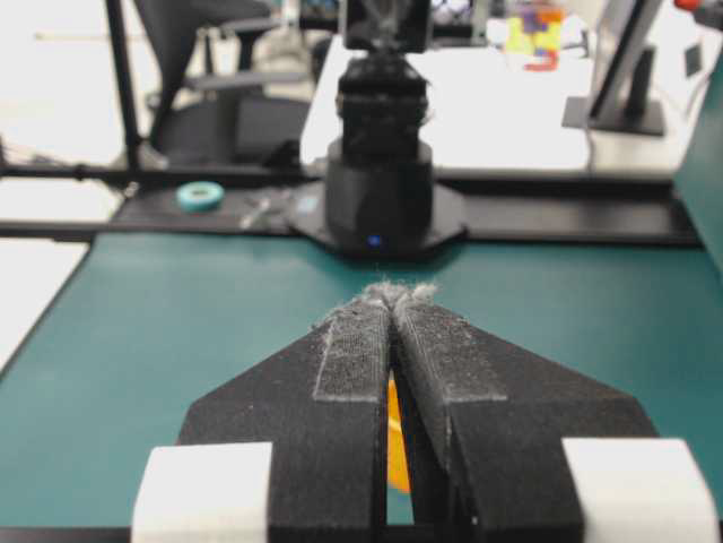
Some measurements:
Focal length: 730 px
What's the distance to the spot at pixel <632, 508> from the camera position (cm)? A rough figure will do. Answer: 8cm
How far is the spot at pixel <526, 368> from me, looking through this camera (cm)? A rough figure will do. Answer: 11cm
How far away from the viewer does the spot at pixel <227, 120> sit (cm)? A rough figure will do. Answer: 160cm
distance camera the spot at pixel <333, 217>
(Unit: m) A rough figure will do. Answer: 0.76m
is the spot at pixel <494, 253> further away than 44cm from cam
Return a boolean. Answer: true
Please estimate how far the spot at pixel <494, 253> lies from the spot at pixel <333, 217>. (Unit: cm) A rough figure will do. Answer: 17cm
